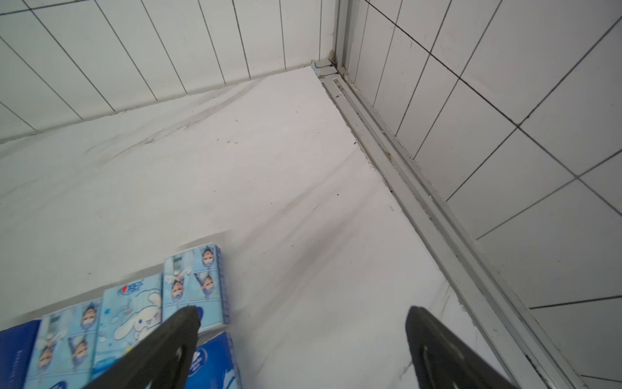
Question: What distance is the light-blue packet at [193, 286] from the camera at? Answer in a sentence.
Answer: In this image, the depth of the light-blue packet at [193, 286] is roughly 20.4 centimetres.

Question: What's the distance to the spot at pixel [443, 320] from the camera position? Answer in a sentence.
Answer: The spot at pixel [443, 320] sits 20.9 centimetres from the camera.

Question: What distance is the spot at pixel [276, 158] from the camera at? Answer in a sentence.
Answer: The depth at the spot at pixel [276, 158] is 32.1 centimetres.

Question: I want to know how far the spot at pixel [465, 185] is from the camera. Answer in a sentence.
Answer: From the viewpoint of this photo, the spot at pixel [465, 185] is 28.3 centimetres away.

